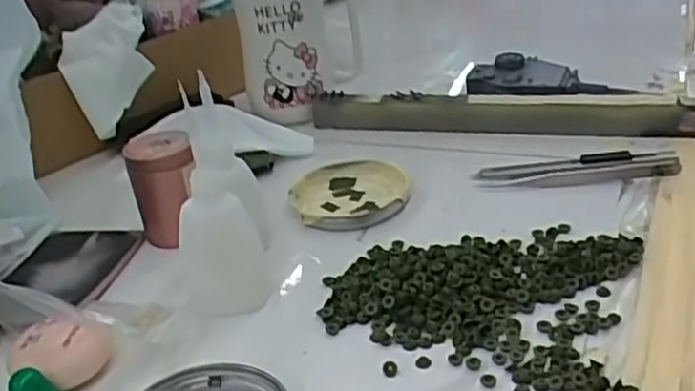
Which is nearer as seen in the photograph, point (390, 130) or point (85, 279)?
point (85, 279)

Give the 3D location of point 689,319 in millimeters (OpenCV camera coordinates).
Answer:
(157, 57, 338)

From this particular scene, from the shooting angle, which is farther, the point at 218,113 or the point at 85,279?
the point at 218,113

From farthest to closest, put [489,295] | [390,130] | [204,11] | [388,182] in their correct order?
[204,11] > [390,130] > [388,182] > [489,295]

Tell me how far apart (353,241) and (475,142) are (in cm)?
15.4

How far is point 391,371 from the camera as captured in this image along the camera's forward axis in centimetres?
34.4

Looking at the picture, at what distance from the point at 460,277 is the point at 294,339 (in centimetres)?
9.2

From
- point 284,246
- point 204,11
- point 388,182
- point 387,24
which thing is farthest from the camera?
point 387,24

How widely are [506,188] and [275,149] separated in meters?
0.182

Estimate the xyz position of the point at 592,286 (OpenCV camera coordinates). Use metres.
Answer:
(0.128, 0.047, 0.383)

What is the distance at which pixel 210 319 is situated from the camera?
395 millimetres

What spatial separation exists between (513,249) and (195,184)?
0.590 feet

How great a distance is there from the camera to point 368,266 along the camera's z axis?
0.420 m

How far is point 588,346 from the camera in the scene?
1.131 ft

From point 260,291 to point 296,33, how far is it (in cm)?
26.2

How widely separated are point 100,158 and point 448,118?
0.283 m

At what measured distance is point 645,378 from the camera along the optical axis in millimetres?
314

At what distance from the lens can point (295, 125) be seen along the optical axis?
2.040 ft

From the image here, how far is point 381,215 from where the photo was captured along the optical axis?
47.0cm

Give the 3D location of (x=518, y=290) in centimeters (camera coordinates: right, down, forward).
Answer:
(8.9, 4.9, 38.1)

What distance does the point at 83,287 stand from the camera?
43.3 cm

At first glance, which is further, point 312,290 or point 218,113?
point 218,113

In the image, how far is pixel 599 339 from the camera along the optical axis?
1.142 ft
